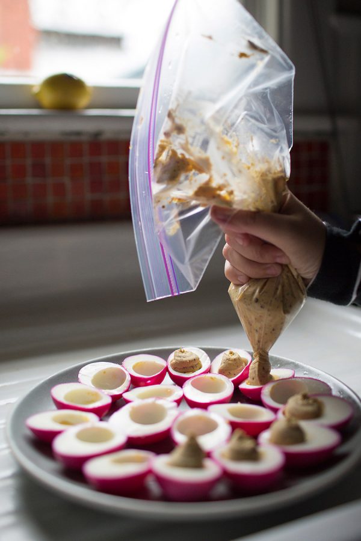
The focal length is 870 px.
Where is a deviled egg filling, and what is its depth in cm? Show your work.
Position in the image: (303, 407)
Opposite edges: (285, 406), (322, 407)
Size in pixels = √((322 − 285)² + (407 − 406)²) = 37 px
Real size ≈ 2.8 cm
Distance from the camera = focal length × real size ÷ size in pixels = 870 × 2.8 ÷ 37 = 65.8 cm
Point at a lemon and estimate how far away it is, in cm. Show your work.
Position in the image: (62, 92)
Opposite edges: (32, 91), (91, 93)
Size in pixels = √((91 − 32)² + (93 − 91)²) = 59 px
Real size ≈ 7.5 cm
Distance from the camera = focal length × real size ÷ size in pixels = 870 × 7.5 ÷ 59 = 110.6 cm
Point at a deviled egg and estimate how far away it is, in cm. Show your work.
Position in the image: (301, 441)
Opposite edges: (260, 434), (336, 447)
Size in pixels = √((336 − 260)² + (447 − 434)²) = 77 px
Real size ≈ 5.4 cm
Distance from the camera = focal length × real size ÷ size in pixels = 870 × 5.4 ÷ 77 = 61.0 cm
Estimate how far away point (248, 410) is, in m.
0.672
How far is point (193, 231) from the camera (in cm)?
73.1
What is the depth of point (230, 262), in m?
0.791
